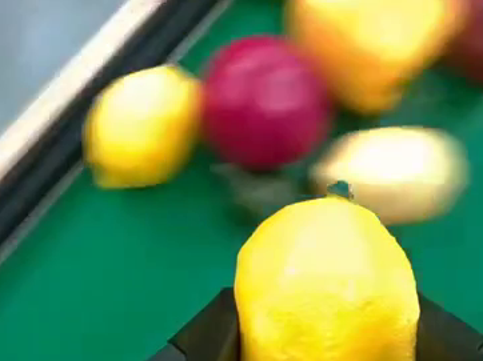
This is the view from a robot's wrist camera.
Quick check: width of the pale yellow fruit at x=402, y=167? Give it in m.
~0.049 metres.

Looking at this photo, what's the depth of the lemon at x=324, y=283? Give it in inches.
~3.2 inches.

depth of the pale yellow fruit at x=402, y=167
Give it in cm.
~22.0 centimetres.

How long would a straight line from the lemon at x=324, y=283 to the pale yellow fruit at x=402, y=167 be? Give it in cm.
~15.6 centimetres.

